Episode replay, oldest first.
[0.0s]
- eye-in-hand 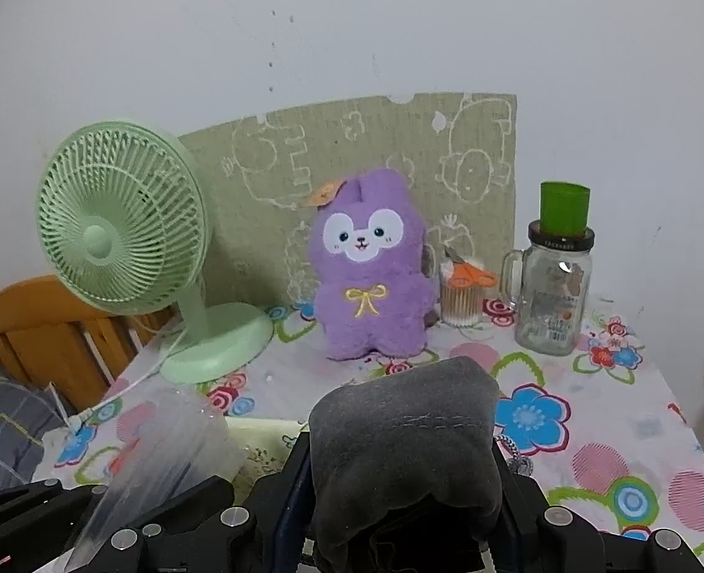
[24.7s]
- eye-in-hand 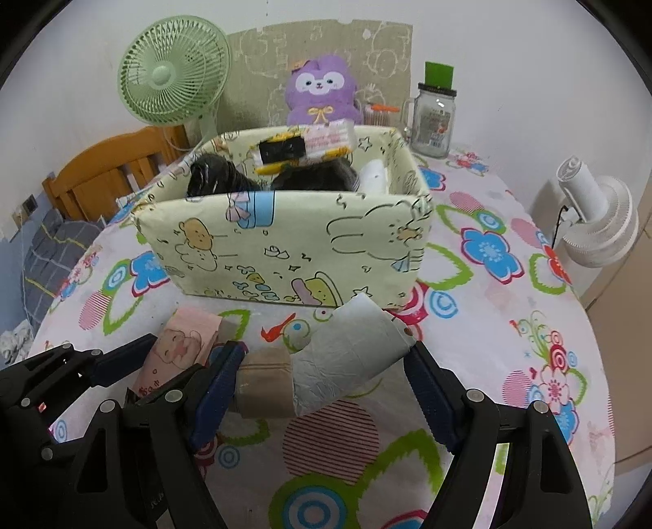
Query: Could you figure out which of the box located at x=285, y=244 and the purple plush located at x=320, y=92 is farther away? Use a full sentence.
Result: Between the box located at x=285, y=244 and the purple plush located at x=320, y=92, the object deeper in the scene is the purple plush.
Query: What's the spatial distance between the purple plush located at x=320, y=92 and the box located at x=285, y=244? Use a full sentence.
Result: The estimated distance from the box located at x=285, y=244 to the purple plush located at x=320, y=92 is 38.3 cm.
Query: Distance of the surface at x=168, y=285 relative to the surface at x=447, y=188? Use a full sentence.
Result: distance from the surface at x=447, y=188 to the surface at x=168, y=285 is roughly 37.4 cm
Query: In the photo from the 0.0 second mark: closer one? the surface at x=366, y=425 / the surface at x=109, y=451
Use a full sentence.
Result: The nearer to the camera, of the surface at x=366, y=425 and the surface at x=109, y=451, is the surface at x=366, y=425.
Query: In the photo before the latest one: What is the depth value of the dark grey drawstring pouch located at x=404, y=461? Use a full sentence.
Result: Looking through the camera, the dark grey drawstring pouch located at x=404, y=461 is about 7.4 cm away.
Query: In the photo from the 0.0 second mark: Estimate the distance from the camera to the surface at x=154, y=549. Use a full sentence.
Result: The distance from the camera to the surface at x=154, y=549 is 6.2 cm.
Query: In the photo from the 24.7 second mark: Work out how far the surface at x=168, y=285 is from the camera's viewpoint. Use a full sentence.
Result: From where the picture was taken, the surface at x=168, y=285 is about 21.5 cm away.
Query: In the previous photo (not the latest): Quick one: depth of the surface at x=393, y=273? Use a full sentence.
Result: Relative to the camera, the surface at x=393, y=273 sits at a depth of 40.8 cm.
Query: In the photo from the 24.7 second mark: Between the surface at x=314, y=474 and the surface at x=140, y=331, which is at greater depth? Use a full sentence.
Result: Looking at the surface at x=314, y=474 and the surface at x=140, y=331, the one further back is the surface at x=140, y=331.
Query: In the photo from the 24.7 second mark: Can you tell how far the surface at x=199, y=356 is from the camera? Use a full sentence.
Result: The z-distance from the camera to the surface at x=199, y=356 is 12.9 cm.
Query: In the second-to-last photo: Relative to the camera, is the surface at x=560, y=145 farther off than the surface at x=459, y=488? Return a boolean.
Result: true
